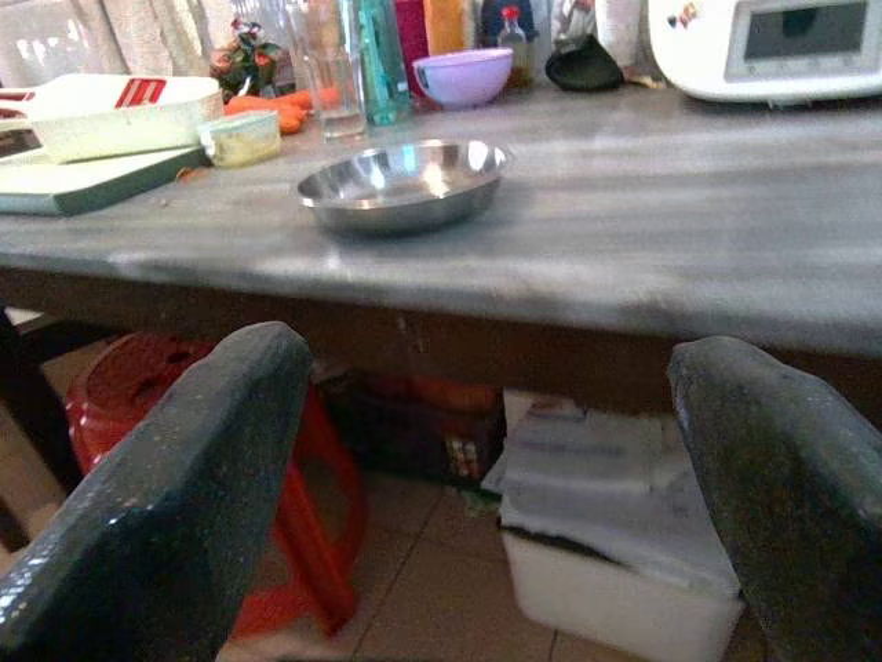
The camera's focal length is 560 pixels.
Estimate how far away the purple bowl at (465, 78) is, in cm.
74.3
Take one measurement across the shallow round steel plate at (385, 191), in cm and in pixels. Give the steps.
Real size: about 12.7 cm
Endpoints: (304, 203), (499, 175)
Apparent size = sqrt((499 - 304)^2 + (203 - 175)^2) = 197 px
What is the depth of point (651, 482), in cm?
72.2
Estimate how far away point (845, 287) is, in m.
0.23
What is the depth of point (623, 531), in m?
0.69
